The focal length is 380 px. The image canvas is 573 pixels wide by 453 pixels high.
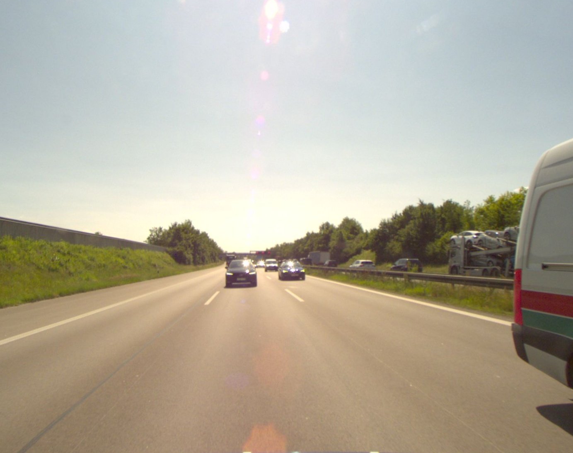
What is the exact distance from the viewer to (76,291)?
20220mm

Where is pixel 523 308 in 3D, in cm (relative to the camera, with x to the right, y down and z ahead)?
(235, 86, 404)

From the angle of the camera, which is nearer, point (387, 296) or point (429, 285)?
point (429, 285)

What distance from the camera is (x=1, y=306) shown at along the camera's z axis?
13670 mm

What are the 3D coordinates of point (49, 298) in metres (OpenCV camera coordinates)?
(-11.98, 3.58, 17.39)

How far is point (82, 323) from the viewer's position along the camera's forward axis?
10099 millimetres

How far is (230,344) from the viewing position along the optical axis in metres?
7.36

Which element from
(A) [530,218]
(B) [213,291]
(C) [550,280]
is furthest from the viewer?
(B) [213,291]

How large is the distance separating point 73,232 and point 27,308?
88.8 feet

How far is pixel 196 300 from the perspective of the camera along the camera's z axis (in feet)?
51.1

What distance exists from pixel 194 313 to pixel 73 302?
8180 millimetres

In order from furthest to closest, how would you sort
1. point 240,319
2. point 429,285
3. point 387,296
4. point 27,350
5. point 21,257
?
1. point 21,257
2. point 387,296
3. point 240,319
4. point 27,350
5. point 429,285

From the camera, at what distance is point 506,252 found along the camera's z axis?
442 centimetres

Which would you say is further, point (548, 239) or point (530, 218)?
point (530, 218)

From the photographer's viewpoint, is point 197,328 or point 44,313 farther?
point 44,313

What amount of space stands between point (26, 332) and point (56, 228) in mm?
30673

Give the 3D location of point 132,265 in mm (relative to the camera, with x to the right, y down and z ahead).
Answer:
(-19804, 5047, 45443)

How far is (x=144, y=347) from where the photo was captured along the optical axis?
713cm

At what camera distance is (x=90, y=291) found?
22.2 meters

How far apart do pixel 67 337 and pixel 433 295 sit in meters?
7.97

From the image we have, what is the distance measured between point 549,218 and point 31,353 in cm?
831

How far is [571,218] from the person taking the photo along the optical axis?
360 centimetres

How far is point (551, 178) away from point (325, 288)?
17.4 m
